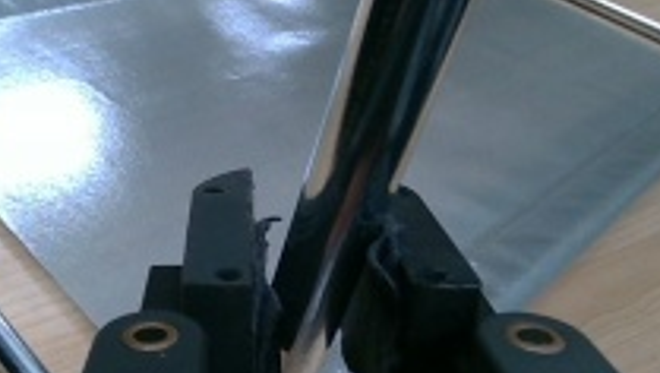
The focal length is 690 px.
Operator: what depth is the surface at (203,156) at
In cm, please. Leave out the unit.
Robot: 26.0
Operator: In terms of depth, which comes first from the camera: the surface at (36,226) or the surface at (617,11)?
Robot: surface at (36,226)
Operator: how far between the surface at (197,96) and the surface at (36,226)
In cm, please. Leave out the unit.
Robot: 10.7
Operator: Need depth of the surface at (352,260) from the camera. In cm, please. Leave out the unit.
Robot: 9.2
